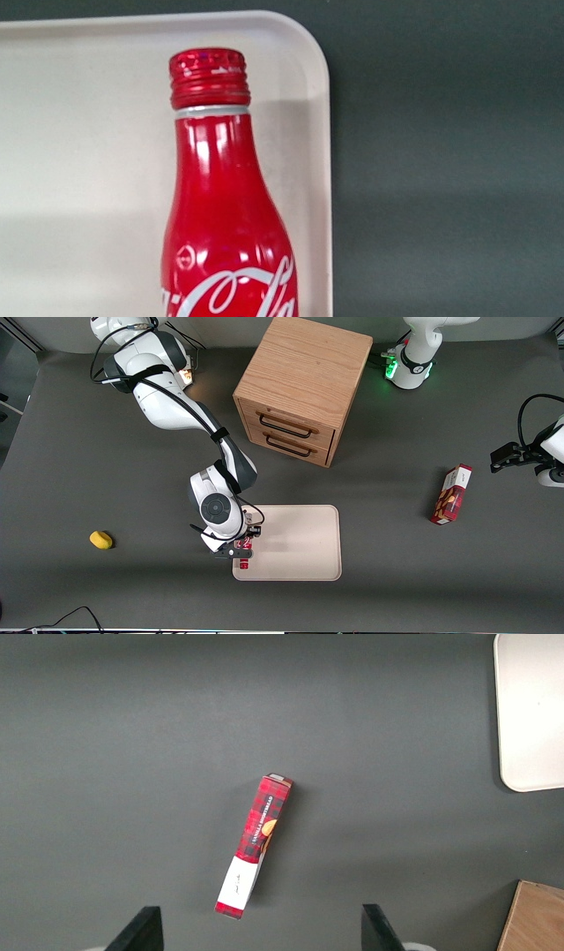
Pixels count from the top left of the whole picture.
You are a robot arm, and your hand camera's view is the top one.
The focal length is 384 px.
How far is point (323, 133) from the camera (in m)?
0.20
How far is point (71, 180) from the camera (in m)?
0.21
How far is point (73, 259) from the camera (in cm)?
21.2
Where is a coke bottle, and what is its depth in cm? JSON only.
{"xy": [229, 261], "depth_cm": 11.8}
